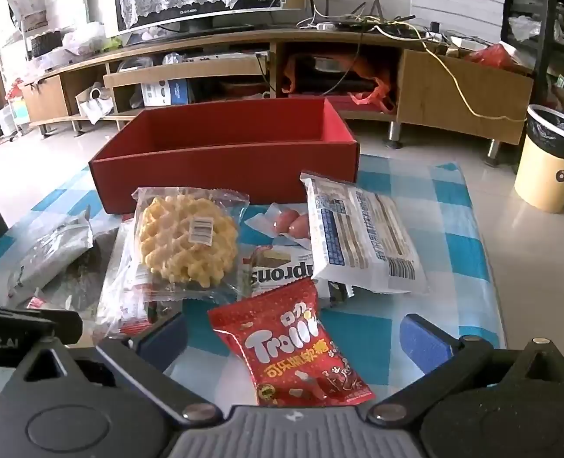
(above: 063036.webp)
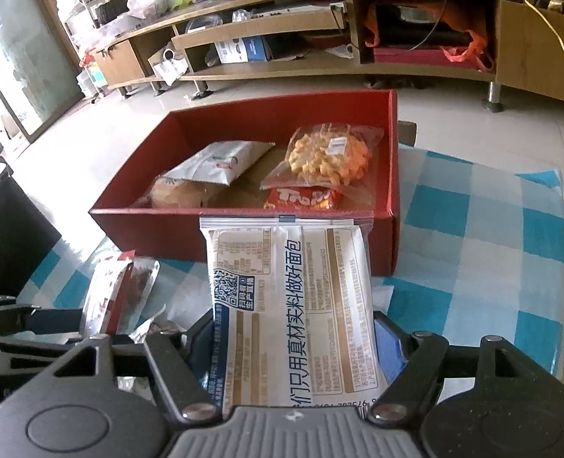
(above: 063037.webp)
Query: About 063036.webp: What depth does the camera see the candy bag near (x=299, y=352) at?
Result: ~0.200 m
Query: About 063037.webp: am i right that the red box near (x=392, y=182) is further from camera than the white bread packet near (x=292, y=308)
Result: yes
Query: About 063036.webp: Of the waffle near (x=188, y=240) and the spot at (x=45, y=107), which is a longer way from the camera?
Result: the spot at (x=45, y=107)
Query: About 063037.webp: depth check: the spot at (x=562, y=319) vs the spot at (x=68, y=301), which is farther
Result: the spot at (x=68, y=301)
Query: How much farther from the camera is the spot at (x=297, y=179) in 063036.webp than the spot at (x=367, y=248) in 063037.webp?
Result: 0.172 m
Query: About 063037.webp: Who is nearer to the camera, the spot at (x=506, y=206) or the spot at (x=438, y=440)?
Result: the spot at (x=438, y=440)
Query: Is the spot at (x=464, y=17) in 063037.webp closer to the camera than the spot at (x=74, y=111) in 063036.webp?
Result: yes
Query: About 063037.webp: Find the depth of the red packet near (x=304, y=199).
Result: ~0.295 m
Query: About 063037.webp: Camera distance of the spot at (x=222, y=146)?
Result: ~0.345 m
